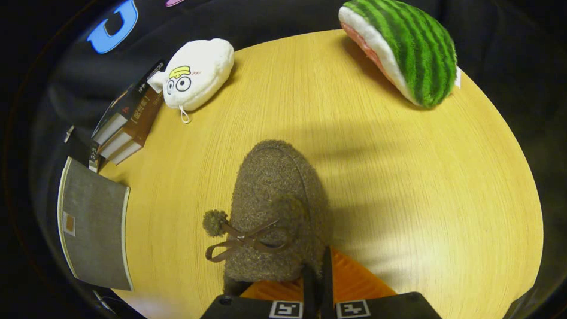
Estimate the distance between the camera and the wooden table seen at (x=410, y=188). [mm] 163
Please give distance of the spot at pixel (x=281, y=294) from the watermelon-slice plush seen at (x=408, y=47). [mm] 276
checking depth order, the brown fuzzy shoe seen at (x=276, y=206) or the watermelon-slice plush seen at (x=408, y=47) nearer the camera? brown fuzzy shoe
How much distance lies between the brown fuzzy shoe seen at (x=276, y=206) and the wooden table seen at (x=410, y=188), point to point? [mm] 134
